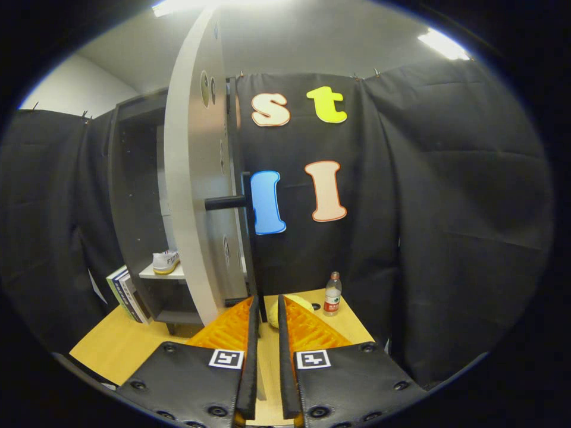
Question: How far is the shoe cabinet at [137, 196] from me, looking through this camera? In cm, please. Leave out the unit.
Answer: 50.6

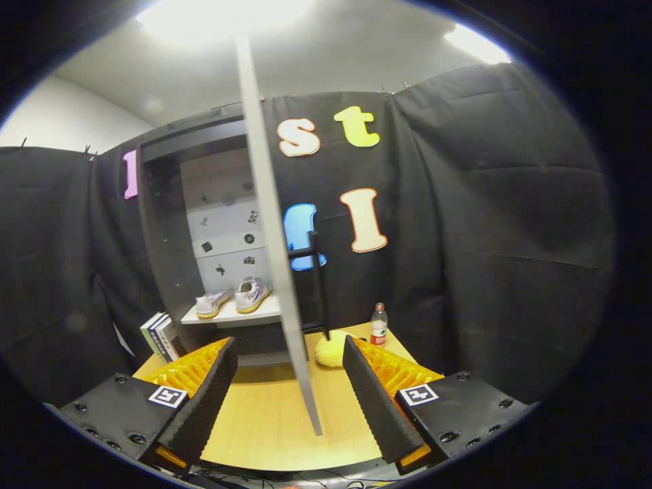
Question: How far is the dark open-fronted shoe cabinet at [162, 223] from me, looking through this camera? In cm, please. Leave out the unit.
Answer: 53.0

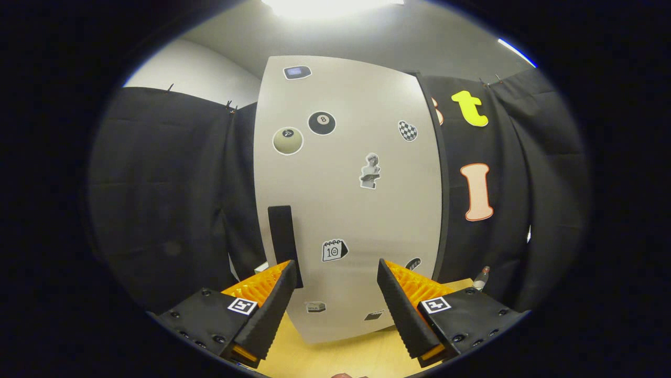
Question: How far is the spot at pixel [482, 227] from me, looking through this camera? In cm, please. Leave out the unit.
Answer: 60.3

